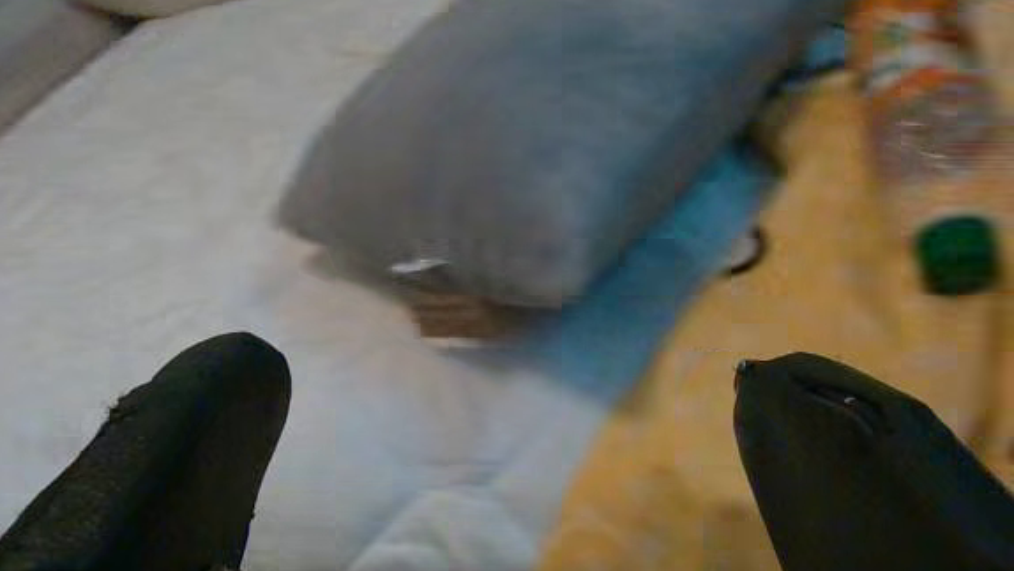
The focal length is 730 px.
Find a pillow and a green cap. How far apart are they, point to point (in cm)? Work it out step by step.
Pillow: pixel (592, 75), depth ≈ 34.2 cm
Green cap: pixel (956, 255), depth ≈ 28.9 cm
Gap in the image plane ≈ 16.3 cm
Depth gap = 34.2 − 28.9 = 5.3 cm
Distance = √(gap in the image plane² + depth gap²) = √(16.3² + 5.3²) = 17.1 cm
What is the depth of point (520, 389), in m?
0.39
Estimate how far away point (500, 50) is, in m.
0.35
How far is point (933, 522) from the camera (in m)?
0.07
